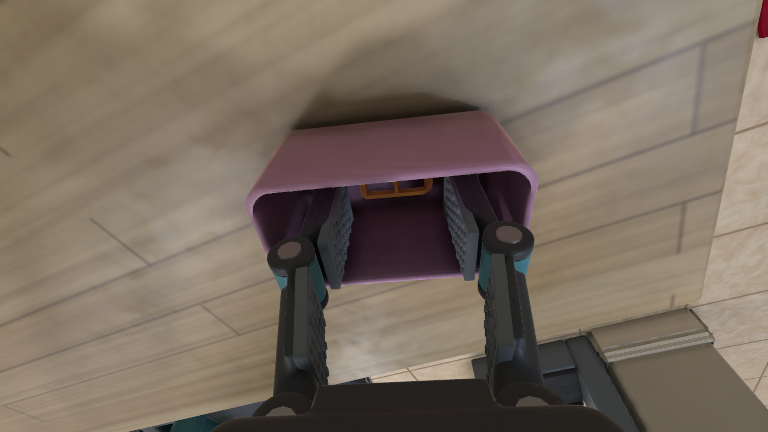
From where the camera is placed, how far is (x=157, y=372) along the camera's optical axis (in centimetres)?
28.7

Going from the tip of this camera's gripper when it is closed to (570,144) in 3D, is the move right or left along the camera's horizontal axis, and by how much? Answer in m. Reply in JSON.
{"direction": "right", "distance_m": 0.083}

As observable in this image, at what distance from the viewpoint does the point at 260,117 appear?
14.7 cm

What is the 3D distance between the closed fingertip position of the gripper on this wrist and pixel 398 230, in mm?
24

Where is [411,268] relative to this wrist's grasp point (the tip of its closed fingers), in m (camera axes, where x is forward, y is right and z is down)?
(0.002, 0.006, 0.024)

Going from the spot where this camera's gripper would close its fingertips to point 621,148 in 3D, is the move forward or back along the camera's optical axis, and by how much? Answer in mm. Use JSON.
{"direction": "forward", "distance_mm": 19}

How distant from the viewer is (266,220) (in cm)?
12.3

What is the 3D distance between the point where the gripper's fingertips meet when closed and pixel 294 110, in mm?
64

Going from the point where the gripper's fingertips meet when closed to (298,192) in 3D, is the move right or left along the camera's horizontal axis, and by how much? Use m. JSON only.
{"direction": "left", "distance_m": 0.048}

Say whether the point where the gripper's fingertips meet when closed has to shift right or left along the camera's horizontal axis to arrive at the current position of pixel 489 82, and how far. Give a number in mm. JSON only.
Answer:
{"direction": "right", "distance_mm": 39}

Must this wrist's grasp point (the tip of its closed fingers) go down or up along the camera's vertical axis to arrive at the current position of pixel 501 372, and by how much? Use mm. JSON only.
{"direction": "down", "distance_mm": 38}

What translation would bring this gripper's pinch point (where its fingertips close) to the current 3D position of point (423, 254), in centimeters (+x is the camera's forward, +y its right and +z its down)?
(0.7, 1.2, 1.9)

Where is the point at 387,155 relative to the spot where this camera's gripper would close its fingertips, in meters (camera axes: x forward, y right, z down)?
(-0.020, -0.004, -0.020)

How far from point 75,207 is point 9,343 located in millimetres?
186

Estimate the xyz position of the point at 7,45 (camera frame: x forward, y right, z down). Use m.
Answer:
(0.129, -0.149, -0.067)

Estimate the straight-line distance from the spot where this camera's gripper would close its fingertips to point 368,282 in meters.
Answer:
0.032

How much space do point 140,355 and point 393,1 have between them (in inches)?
12.59

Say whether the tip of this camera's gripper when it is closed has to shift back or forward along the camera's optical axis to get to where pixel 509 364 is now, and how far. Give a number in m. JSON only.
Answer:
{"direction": "back", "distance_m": 0.061}

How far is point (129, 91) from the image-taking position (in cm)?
14.0

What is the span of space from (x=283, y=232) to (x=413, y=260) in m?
0.057
